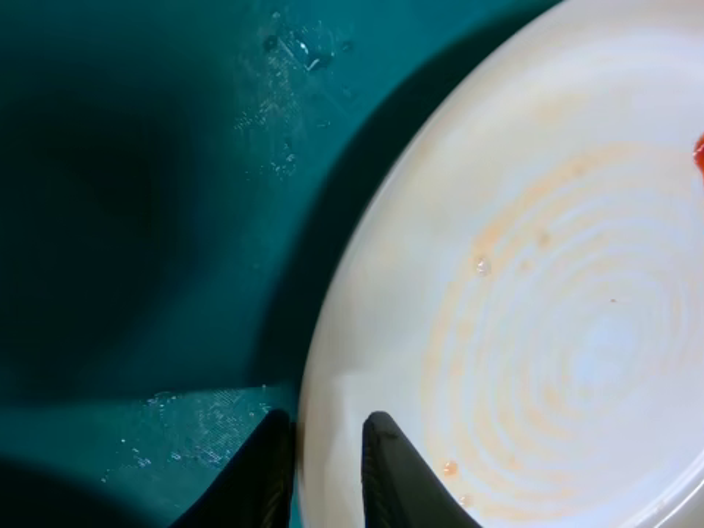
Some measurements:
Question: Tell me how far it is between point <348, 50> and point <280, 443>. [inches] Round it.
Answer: 3 in.

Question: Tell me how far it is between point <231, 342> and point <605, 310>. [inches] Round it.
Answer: 4 in.

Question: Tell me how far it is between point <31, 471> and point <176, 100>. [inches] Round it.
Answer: 3 in.

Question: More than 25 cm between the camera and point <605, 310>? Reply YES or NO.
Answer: NO.

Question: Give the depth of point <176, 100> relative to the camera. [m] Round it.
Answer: 0.08 m.

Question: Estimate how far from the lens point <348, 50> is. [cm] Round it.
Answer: 9 cm.

